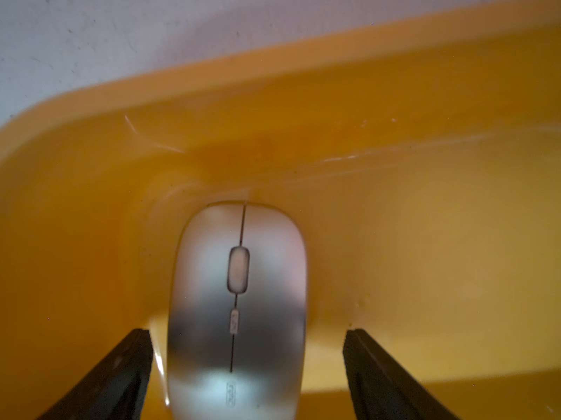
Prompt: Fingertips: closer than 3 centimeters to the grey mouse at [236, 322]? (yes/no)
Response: yes

